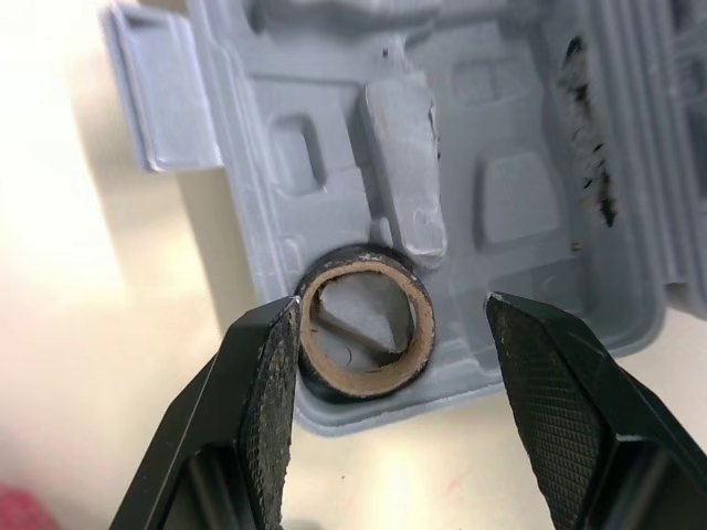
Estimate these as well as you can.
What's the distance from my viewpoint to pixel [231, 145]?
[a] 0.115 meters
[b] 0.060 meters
a
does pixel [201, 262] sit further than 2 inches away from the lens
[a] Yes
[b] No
a
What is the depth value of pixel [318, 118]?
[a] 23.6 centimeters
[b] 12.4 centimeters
b
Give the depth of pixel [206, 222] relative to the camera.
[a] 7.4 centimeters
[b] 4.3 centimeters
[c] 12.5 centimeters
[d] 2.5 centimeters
c
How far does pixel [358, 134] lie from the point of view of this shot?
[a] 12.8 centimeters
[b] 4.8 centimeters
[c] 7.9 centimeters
a
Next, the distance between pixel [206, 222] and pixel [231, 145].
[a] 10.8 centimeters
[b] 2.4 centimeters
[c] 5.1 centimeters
b
